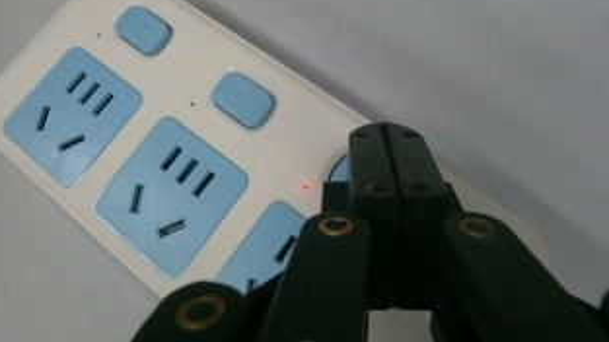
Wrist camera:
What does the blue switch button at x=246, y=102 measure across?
It's about 12 mm across.
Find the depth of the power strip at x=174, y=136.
It's roughly 120 mm from the lens.
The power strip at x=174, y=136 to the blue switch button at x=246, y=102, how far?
Around 23 mm.
